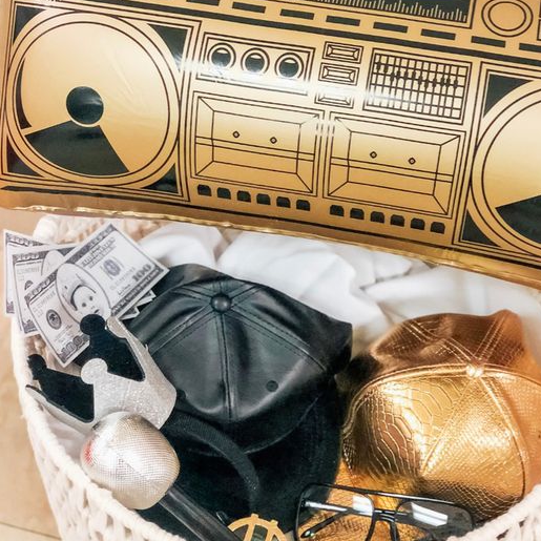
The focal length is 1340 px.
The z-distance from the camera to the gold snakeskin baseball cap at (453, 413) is one hundred five centimetres.
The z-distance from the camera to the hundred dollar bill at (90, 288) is one hundred thirteen centimetres.
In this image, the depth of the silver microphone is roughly ninety-eight centimetres.
